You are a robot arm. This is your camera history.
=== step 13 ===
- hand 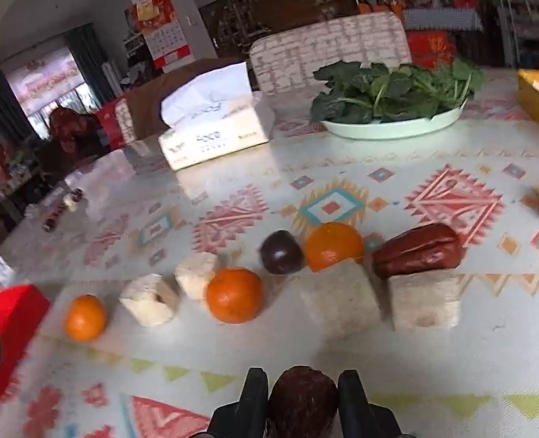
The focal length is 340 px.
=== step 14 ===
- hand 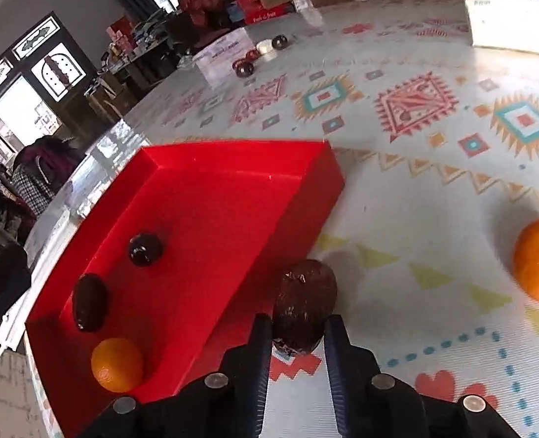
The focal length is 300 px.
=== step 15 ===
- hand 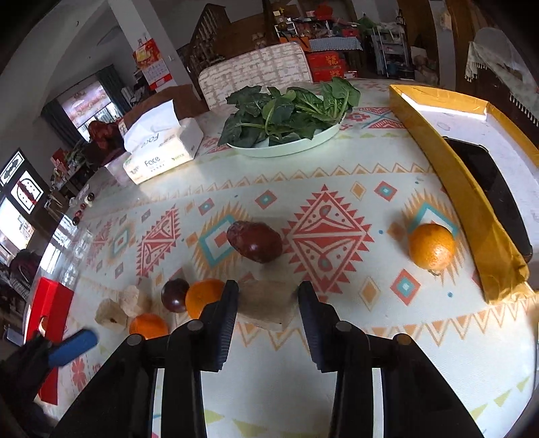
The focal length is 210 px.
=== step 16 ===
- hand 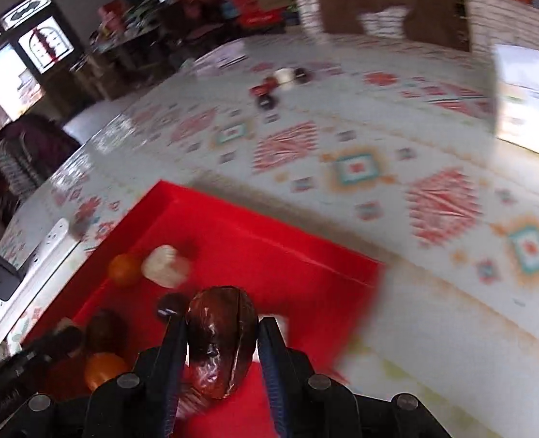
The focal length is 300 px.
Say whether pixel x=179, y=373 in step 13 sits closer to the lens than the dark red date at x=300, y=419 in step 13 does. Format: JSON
{"result": false}

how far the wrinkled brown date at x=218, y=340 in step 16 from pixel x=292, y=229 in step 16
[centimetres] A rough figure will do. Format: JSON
{"result_cm": 12}

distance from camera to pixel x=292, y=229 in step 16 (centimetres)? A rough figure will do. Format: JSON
{"result_cm": 21}

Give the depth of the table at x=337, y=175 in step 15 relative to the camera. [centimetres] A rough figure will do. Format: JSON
{"result_cm": 19}

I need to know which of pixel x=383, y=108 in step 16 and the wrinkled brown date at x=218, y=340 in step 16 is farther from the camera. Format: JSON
{"result": "pixel x=383, y=108 in step 16"}

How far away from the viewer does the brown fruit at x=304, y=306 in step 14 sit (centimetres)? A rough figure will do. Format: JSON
{"result_cm": 11}

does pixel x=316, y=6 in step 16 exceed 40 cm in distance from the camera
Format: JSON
{"result": true}

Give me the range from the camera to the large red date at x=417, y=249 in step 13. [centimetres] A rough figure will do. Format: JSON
{"result_cm": 15}

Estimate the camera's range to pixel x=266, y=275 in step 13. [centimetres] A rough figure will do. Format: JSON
{"result_cm": 21}

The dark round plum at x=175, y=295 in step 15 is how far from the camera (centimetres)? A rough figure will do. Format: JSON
{"result_cm": 14}

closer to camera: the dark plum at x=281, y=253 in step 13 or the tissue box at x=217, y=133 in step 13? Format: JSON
{"result": "dark plum"}

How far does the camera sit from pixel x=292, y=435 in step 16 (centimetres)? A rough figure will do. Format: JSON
{"result_cm": 6}

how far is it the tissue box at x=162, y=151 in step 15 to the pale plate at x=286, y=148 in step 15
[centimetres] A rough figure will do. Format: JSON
{"result_cm": 21}

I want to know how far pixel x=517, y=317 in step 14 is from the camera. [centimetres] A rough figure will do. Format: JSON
{"result_cm": 9}

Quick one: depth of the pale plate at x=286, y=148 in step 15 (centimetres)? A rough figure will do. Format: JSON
{"result_cm": 22}

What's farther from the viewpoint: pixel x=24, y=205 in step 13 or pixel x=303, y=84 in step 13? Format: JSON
{"result": "pixel x=24, y=205 in step 13"}

